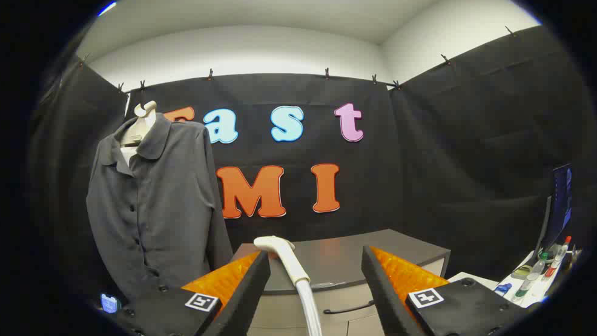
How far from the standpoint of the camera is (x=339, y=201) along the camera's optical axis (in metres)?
1.233

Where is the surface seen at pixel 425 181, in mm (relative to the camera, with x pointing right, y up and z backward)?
(833, -103, -1111)

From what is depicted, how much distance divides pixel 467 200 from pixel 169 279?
133.9cm

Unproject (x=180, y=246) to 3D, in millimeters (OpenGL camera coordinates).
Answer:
(-281, -204, -369)

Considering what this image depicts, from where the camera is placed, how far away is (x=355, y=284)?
0.325 m

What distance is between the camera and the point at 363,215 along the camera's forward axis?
4.072 ft

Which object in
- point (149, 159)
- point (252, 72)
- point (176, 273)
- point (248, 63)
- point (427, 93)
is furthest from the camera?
point (248, 63)

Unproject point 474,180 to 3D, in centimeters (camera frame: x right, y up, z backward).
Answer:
(93.7, -7.0, -75.4)

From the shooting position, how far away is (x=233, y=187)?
1138 millimetres

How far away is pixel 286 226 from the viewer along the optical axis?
1175 mm

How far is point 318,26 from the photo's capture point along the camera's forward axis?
191.9 cm

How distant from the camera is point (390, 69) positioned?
2000 mm

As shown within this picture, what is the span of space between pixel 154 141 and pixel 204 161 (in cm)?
15.8

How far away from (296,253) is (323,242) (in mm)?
120

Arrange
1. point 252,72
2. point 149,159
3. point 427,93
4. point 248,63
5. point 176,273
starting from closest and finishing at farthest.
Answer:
point 176,273
point 149,159
point 427,93
point 252,72
point 248,63

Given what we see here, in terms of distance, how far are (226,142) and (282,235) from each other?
2.436ft

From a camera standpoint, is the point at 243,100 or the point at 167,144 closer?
the point at 167,144

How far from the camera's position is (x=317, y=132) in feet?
4.127

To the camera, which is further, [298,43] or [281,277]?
[298,43]

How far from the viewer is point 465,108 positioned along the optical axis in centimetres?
77.6

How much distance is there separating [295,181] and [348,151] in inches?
16.32

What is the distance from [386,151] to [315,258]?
1.105 metres

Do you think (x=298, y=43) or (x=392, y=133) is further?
(x=298, y=43)
